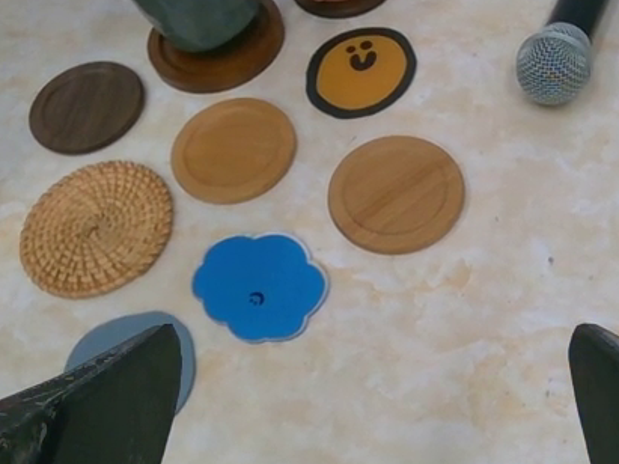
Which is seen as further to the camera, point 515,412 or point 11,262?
point 11,262

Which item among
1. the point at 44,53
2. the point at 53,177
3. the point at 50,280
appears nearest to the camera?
the point at 50,280

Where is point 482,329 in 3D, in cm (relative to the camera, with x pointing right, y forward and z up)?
(10.2, 37.4, -5.7)

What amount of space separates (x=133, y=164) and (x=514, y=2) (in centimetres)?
31.6

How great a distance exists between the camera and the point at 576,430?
33.4 cm

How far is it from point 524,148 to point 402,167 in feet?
0.28

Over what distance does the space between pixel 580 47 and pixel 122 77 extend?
0.35 meters

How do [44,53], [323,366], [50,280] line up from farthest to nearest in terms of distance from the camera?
[44,53] → [50,280] → [323,366]

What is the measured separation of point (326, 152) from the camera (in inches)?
18.24

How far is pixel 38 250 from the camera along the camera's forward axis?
0.47 m

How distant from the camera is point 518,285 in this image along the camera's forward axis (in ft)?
1.25

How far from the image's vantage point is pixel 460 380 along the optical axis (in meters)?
0.36

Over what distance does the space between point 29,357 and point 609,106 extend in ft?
1.37

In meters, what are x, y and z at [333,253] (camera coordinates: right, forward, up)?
(0.017, 0.422, -0.014)

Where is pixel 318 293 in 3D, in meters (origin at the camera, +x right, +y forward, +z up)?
(0.007, 0.407, -0.038)

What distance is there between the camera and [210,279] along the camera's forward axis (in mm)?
429

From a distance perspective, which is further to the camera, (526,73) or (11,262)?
(11,262)

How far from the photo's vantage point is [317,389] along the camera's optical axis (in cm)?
37.8

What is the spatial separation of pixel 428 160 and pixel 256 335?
161mm

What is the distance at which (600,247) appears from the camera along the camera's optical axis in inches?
15.06

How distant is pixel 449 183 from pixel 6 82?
14.94 inches

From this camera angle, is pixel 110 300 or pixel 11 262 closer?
pixel 110 300

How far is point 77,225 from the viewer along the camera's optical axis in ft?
1.54
